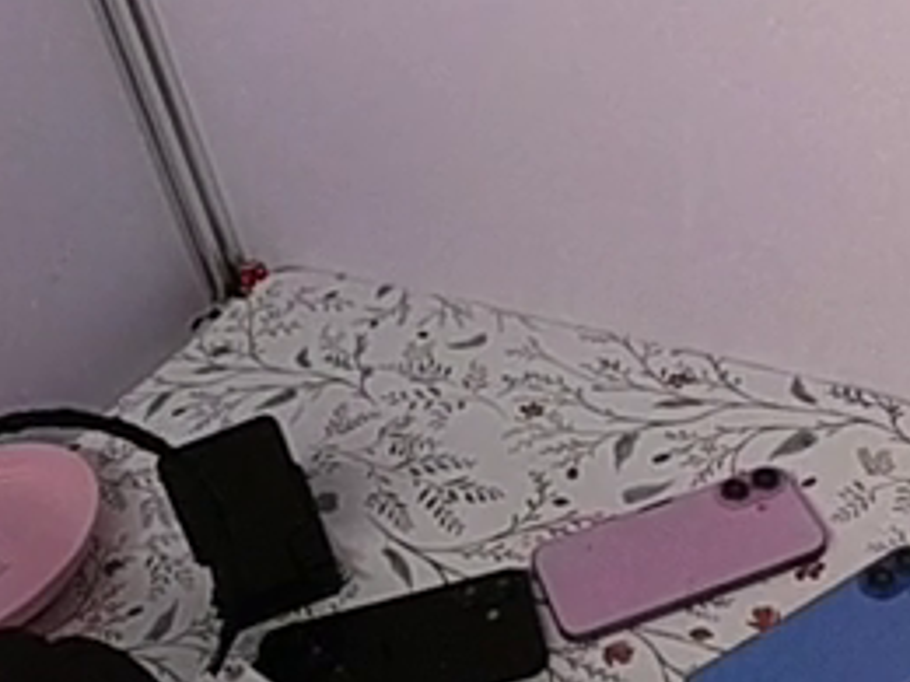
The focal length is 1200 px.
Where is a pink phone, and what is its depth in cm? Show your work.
Position in the image: (628, 568)
Endpoints: (547, 597), (811, 504)
Size in the image = √((811 - 547)² + (597 - 504)²) = 280 px
Physical size ≈ 14.9 cm
Distance = focal length × physical size / size in the image = 1200 × 14.9 / 280 = 63.9 cm
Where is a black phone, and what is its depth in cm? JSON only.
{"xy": [418, 652], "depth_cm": 59.5}
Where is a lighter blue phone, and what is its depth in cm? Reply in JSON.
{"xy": [831, 669], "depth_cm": 51.7}
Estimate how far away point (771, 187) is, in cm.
61.9
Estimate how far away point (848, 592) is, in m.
0.547
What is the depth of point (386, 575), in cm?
65.2
